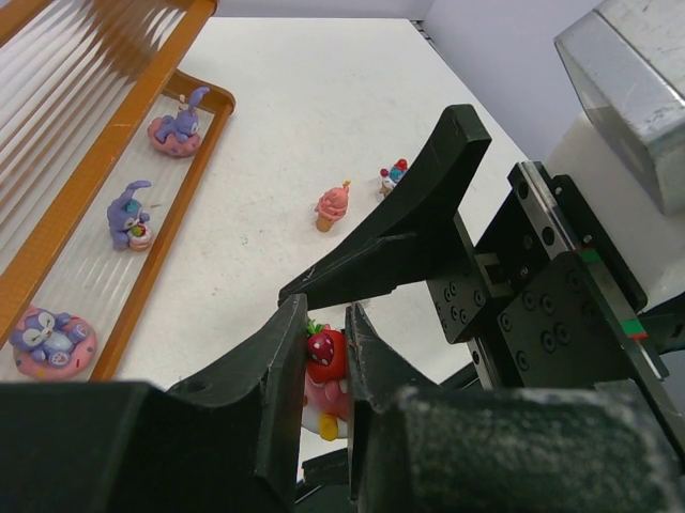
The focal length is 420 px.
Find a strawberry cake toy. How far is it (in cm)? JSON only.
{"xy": [324, 412], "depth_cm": 14.8}
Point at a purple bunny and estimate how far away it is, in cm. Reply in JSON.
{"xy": [124, 214], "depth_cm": 41.7}
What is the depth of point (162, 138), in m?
0.52
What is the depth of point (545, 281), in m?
0.14
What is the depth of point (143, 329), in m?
0.42
